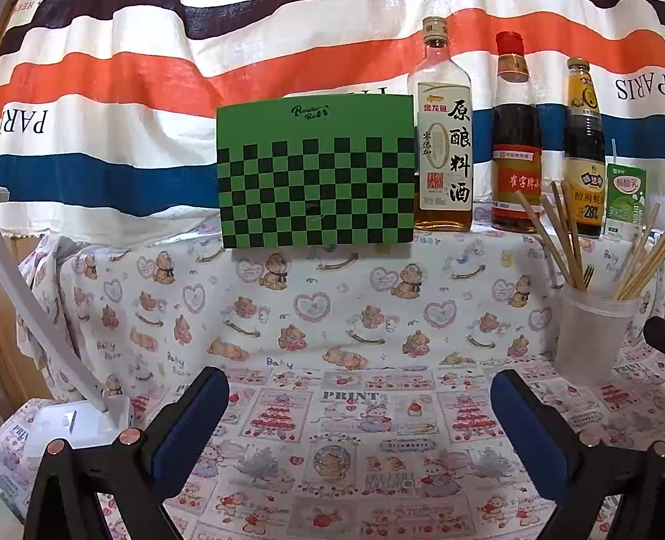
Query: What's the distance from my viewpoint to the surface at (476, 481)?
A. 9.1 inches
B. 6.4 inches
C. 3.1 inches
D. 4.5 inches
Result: B.
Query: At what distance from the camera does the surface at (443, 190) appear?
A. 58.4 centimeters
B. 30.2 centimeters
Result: B.
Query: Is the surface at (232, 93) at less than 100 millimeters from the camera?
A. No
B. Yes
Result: A.
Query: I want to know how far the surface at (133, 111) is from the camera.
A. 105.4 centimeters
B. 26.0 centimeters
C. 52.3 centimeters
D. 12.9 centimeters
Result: B.
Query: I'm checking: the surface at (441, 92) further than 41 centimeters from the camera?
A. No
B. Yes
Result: A.
